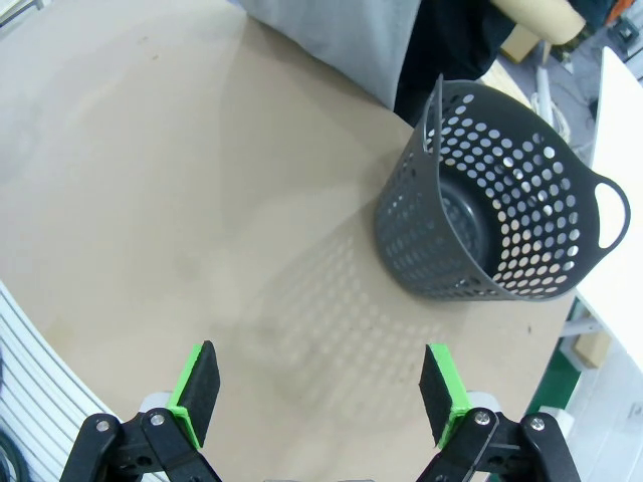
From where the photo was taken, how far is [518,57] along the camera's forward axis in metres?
1.977

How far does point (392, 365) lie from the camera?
0.452 m

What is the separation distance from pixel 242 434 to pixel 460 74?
592mm

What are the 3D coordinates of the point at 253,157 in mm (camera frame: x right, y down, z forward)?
(-93, -128, 479)

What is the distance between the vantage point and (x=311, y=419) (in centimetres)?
41.3

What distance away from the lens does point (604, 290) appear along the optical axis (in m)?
0.595

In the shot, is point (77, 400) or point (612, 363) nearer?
point (77, 400)

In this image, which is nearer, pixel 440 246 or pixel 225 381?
pixel 440 246

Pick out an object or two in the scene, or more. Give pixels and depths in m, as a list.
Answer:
- black basket [501,220]: 0.493 m

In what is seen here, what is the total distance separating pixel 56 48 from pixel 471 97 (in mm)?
678

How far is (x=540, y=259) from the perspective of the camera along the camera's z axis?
0.399m

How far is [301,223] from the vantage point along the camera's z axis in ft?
1.544

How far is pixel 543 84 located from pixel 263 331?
8.116 feet

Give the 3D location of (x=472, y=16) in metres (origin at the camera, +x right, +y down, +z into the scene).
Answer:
(0.209, -0.325, 0.399)

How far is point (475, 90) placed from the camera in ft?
1.141

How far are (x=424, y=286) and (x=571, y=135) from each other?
2381mm

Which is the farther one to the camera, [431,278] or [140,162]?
[140,162]

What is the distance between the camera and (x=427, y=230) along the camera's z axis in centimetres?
31.8
